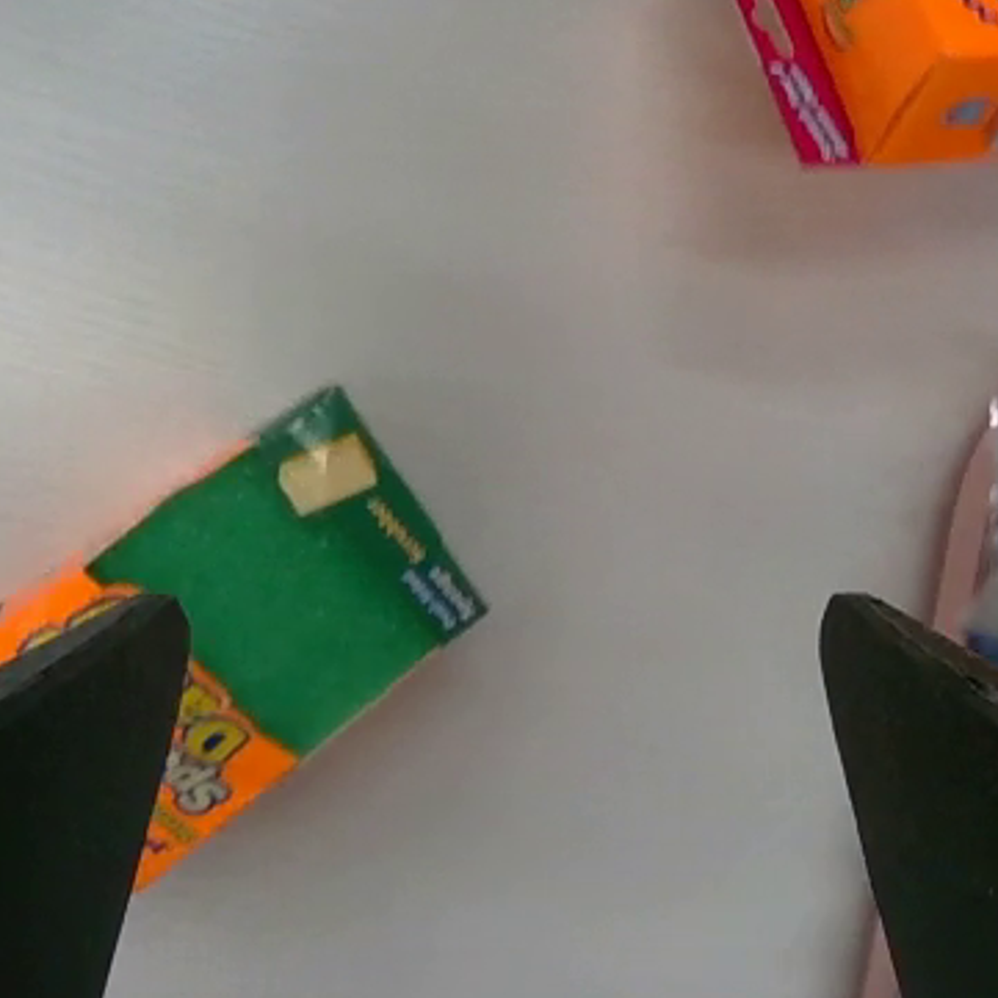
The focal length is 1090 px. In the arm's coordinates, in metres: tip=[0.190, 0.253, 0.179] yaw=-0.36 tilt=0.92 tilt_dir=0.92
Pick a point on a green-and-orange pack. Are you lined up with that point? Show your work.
Green-and-orange pack: at (236, 615)
Going straight down, the gripper lands at: (322, 549)
Offset right in the picture: about -0.020 m
Offset up in the picture: about -0.015 m
Picture right, in the arm's axes = (cos(yaw), sin(yaw)) = (cos(-0.36), sin(-0.36)) = (0.936, -0.352)
Picture up, in the arm's axes = (-sin(yaw), cos(yaw)) = (0.352, 0.936)
Move = offset right * picture right + offset up * picture up = -0.020 * (0.936, -0.352) + (-0.015) * (0.352, 0.936) = (-0.024, -0.007) m
Target = tip + move = (0.190, 0.253) + (-0.024, -0.007) = (0.166, 0.246) m
Length of the move = sqrt((-0.024)^2 + (-0.007)^2) = 0.025 m
Lined up (within 0.02 m)? 0.025 >= 0.02, so no
